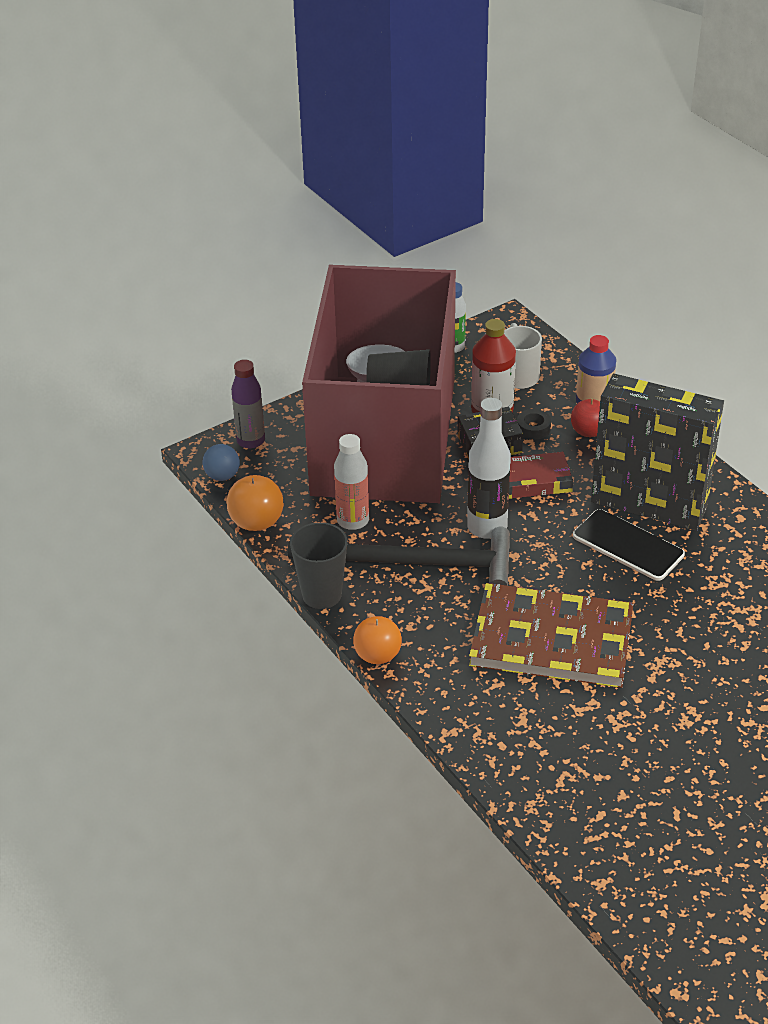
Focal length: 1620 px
<question>Which one is deeper in the image, the mug @ (525,354) or the book @ (552,635)?</question>
<answer>mug</answer>
<question>Calculate the distance from the bottle @ (493,367) to the book @ (552,635). (in m)</question>
<answer>0.50</answer>
<question>If you stretched a string from the mug @ (525,354) straight to the spot at pixel (595,636), how long would it be? (in m)</question>
<answer>0.58</answer>
<question>Estimate the distance that separates the spot at pixel (233,1019) and the spot at pixel (253,806). (in m)</question>
<answer>0.41</answer>
<question>quick q: the spot at pixel (253,806) farther from cam than the spot at pixel (357,634)?</question>
<answer>Yes</answer>
<question>Give me the depth of the spot at pixel (233,1019). (in m)</question>
<answer>2.54</answer>
